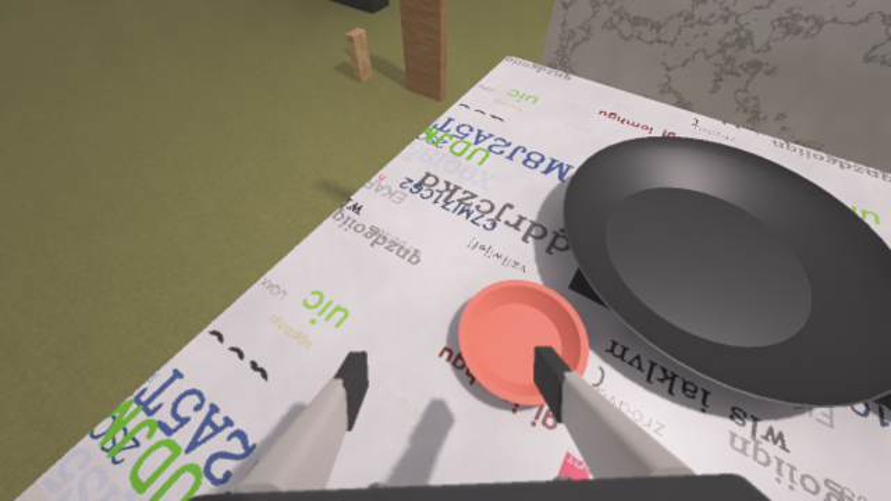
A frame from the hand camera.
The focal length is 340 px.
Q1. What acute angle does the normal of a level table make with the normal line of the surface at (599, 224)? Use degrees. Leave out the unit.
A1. 26

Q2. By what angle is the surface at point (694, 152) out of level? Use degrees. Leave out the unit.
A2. 34

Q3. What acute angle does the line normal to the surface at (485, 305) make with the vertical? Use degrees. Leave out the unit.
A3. 45

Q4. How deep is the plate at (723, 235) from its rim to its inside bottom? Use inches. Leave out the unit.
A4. 1

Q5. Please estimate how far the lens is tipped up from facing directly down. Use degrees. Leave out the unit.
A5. 35

